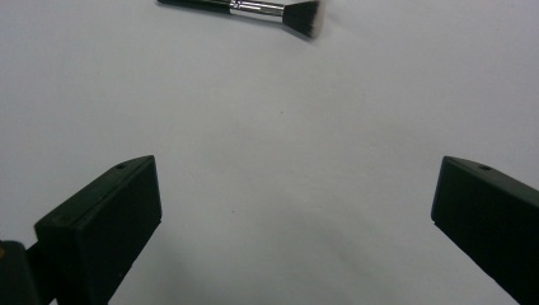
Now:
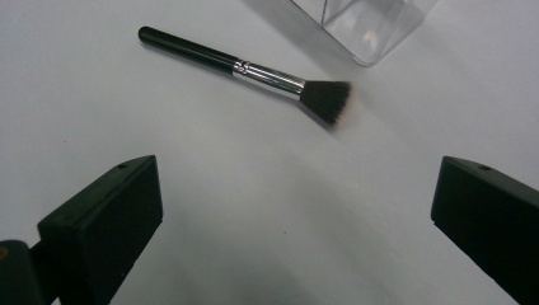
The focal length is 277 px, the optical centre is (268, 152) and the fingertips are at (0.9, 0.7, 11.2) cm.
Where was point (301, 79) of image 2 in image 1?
[282, 5]
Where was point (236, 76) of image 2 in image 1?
[233, 13]
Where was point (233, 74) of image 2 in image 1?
[230, 11]
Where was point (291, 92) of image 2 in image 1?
[275, 15]
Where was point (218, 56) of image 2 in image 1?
out of view
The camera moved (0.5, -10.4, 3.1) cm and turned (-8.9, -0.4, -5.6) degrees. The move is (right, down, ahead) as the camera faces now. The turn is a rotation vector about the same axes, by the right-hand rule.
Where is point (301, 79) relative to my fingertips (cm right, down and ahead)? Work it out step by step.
Match in image 1: (282, 5)
Lens distortion: small
With the camera's turn undone = (282, 5) rotated by (8.9, 0.4, 5.6) degrees = (304, -53)
Shift in y = -53 - 79 = -132 px
Pixels from centre = -53 - 152 = -205 px
Depth = (focal length * move down - pixels from centre * move ahead) / shift = (277 * (-10.4) - (-205) * 3.1) / (-132) = (-2880.8 - (-635.5)) / (-132) = -2245.3 / (-132) = 17.0 cm
Right of the camera = (x - centre x) * depth / focal length = (301 - 268) * 17.0 / 277 = 2.0 cm
Down from the camera = (y - centre y) * depth / focal length = (79 - 152) * 17.0 / 277 = -4.5 cm
Offset = (right, down, depth) - fingertips = (2.0, -4.5, 17.0) - (0.9, 0.7, 11.2) = (1.1, -5.2, 5.8) cm
If I closed now, would that point be between the fingertips? no
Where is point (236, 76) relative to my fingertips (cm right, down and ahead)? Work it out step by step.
Match in image 1: (233, 13)
Lens distortion: small
With the camera's turn undone = (233, 13) rotated by (8.9, 0.4, 5.6) degrees = (249, -49)
Shift in y = -49 - 76 = -125 px
Pixels from centre = -49 - 152 = -201 px
Depth = (focal length * move down - pixels from centre * move ahead) / shift = (277 * (-10.4) - (-201) * 3.1) / (-125) = (-2880.8 - (-623.1)) / (-125) = -2257.7 / (-125) = 18.1 cm
Right of the camera = (x - centre x) * depth / focal length = (236 - 268) * 18.1 / 277 = -2.1 cm
Down from the camera = (y - centre y) * depth / focal length = (76 - 152) * 18.1 / 277 = -5.0 cm
Offset = (right, down, depth) - fingertips = (-2.1, -5.0, 18.1) - (0.9, 0.7, 11.2) = (-3.0, -5.7, 6.9) cm
If I closed now, would that point be between the fingertips? no
